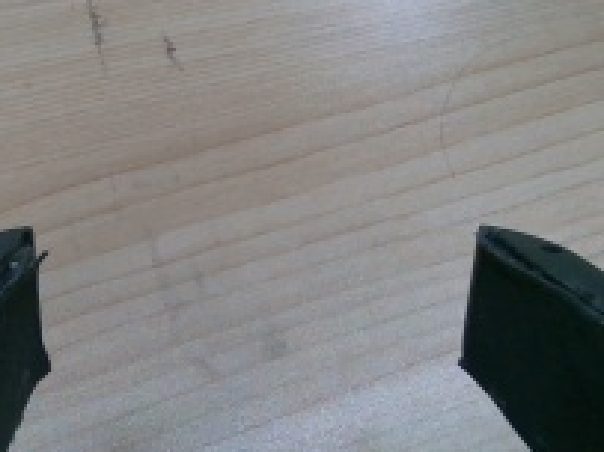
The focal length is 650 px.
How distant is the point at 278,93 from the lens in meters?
0.193

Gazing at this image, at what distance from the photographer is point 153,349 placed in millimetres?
147

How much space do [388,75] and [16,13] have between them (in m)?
0.123

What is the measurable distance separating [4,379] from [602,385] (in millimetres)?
72

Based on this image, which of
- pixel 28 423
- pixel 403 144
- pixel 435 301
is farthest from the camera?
pixel 403 144

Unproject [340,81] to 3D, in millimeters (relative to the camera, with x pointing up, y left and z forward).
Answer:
(43, -10, 197)

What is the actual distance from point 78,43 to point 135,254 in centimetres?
8.1

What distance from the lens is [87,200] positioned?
16.7 centimetres

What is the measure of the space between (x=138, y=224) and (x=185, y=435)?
0.056 metres

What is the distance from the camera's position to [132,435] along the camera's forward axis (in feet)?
0.446

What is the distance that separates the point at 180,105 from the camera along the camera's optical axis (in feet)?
0.616

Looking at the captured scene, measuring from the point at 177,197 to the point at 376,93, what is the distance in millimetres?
68

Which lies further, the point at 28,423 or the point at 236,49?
the point at 236,49

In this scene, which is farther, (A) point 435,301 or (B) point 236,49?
(B) point 236,49

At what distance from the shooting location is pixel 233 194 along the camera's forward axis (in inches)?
6.78

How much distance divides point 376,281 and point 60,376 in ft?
0.257

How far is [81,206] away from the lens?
16.6cm

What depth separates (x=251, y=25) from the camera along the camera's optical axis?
0.682 feet

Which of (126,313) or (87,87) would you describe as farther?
(87,87)

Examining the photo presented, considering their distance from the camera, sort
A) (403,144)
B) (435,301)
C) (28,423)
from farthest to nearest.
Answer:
(403,144) > (435,301) > (28,423)

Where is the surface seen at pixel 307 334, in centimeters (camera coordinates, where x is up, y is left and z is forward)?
(-2.5, -0.1, 15.3)

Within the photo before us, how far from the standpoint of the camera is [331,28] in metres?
0.210

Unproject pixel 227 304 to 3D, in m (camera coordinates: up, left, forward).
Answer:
(-0.019, 0.018, 0.155)
